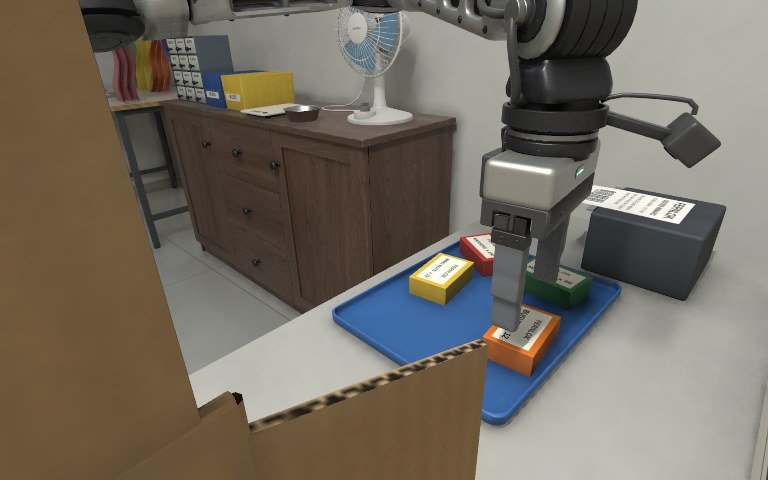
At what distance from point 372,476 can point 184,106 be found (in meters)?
2.03

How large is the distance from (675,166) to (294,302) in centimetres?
134.5

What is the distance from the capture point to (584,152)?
0.28 meters

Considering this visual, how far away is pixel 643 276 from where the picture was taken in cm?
46.6

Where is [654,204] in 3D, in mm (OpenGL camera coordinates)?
(316, 41, -496)

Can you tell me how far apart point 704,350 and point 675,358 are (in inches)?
1.30

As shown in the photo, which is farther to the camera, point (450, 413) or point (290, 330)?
point (290, 330)

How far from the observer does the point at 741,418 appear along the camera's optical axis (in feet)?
1.03

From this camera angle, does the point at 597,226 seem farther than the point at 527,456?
Yes

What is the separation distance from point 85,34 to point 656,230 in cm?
51.2

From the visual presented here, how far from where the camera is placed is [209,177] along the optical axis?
1928 millimetres

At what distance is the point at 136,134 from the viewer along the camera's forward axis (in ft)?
10.27

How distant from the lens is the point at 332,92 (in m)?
1.78

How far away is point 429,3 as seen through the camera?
0.38 m

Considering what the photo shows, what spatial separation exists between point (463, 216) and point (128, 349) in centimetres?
150.2

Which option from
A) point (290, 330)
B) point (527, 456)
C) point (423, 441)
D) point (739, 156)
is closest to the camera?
point (423, 441)

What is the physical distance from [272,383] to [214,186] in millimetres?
1740

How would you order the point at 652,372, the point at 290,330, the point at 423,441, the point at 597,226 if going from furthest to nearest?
the point at 597,226 → the point at 290,330 → the point at 652,372 → the point at 423,441

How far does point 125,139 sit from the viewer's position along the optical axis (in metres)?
2.13

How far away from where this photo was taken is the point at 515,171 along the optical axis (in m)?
0.27

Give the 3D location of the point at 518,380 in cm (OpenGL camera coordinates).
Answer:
(11.0, -11.5, -34.8)

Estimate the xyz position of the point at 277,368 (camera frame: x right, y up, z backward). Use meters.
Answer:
(-0.094, -0.113, -0.375)

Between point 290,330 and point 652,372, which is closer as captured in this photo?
point 652,372
